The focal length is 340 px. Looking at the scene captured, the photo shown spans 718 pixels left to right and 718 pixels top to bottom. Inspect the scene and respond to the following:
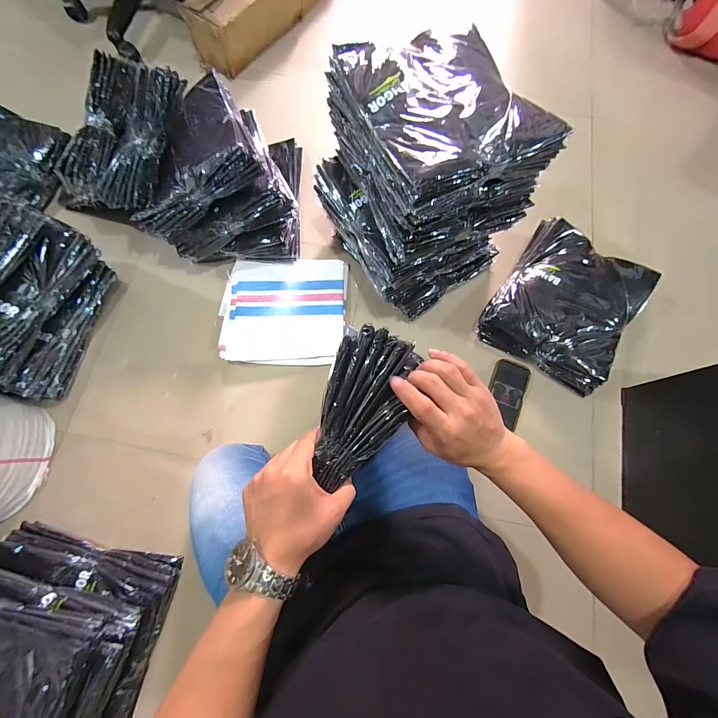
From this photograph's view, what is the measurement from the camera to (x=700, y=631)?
0.25m

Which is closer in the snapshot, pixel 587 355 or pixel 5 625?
pixel 5 625

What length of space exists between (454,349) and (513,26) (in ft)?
3.71

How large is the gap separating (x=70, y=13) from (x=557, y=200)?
1.58 metres

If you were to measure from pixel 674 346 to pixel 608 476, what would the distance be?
1.260ft

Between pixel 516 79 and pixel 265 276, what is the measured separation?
3.253 ft

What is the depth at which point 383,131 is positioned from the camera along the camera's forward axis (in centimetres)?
52.4

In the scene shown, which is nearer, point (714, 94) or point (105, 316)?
point (105, 316)

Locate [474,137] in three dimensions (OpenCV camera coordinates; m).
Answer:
(0.175, -0.335, 0.510)

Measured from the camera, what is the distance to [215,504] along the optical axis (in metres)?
0.56

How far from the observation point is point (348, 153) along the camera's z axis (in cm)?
67.2

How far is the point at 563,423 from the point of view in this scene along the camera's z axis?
2.596 ft

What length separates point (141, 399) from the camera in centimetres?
80.0

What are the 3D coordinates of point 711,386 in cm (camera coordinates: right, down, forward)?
(64.7, 5.1, 61.8)

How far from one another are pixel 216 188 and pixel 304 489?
0.68 meters

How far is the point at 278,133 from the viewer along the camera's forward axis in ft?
3.16

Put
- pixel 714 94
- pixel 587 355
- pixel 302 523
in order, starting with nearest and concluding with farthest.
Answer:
pixel 302 523 → pixel 587 355 → pixel 714 94

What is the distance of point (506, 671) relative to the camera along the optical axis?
0.25 meters

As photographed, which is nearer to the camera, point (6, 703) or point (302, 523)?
point (302, 523)

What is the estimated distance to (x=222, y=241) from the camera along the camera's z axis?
0.81m

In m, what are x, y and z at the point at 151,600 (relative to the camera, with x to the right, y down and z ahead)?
(-0.381, 0.444, 0.620)

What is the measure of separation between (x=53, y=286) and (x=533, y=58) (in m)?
1.46

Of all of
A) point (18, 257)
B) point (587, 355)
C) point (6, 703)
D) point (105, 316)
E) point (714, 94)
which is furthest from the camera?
point (714, 94)
